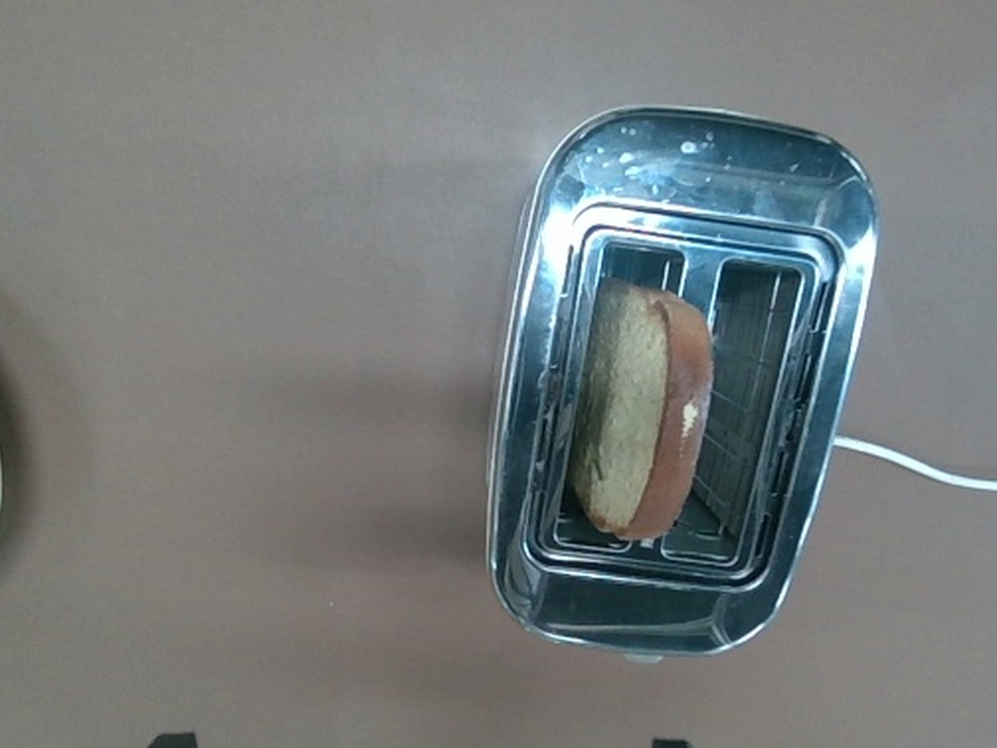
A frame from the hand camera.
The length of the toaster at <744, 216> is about 0.248 m.
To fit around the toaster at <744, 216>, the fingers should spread 0.155 m.
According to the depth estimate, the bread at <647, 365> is 0.310 m from the camera.
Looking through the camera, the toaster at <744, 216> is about 0.322 m away.
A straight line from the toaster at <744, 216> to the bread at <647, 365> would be 0.079 m long.
